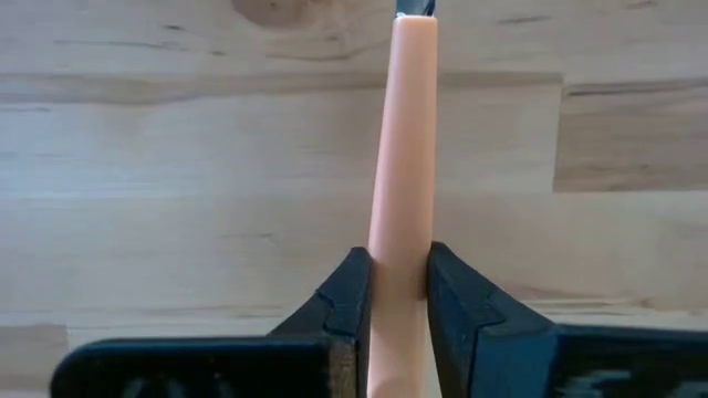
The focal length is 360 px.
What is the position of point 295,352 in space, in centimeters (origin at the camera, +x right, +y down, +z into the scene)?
(-0.6, 1.4, 3.4)

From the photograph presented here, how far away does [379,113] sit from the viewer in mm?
128

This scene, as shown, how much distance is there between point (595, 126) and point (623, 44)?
0.095 ft

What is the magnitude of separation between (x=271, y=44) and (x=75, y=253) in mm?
108

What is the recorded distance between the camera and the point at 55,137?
12.7cm

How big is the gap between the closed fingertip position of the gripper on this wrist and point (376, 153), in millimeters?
42

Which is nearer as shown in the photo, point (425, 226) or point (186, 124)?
point (425, 226)

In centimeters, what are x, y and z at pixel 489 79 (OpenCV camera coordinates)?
(4.5, -4.3, 12.6)

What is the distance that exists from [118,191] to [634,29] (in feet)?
0.635

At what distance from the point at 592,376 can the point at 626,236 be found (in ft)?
0.432

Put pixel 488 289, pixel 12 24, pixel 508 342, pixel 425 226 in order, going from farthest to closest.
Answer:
pixel 12 24, pixel 425 226, pixel 488 289, pixel 508 342

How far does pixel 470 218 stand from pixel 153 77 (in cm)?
12.5

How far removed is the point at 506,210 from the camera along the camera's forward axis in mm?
136

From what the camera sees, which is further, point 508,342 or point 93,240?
point 93,240

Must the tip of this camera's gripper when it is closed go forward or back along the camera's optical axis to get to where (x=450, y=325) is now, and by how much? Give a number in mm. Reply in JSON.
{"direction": "back", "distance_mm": 38}

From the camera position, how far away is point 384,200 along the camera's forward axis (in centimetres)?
9.5

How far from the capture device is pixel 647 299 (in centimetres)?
14.5

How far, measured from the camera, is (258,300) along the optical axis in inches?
5.52

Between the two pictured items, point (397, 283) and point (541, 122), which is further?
point (541, 122)

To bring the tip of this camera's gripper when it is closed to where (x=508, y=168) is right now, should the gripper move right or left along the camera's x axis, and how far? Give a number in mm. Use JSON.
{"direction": "right", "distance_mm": 44}

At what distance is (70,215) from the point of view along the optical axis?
132 millimetres

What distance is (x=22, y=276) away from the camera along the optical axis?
0.136m

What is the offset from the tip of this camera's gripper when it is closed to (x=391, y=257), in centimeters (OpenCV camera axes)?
(-0.3, -0.3, -1.3)

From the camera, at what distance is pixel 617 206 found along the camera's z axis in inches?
5.39

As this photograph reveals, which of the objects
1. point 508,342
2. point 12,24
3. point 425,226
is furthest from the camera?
point 12,24

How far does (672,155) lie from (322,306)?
5.73 inches

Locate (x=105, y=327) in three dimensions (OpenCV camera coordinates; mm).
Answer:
(-101, 51, 141)
